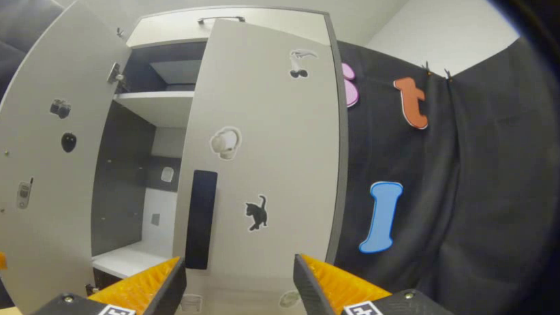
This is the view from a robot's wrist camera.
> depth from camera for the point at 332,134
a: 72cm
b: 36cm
b
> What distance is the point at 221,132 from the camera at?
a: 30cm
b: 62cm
a
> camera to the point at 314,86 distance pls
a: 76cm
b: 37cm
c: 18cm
b
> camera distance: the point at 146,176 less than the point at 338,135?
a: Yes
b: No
b
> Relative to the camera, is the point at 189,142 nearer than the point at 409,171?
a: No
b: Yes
b
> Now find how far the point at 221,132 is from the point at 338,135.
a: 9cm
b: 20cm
b
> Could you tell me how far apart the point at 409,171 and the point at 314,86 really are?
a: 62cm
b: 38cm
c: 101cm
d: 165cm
a
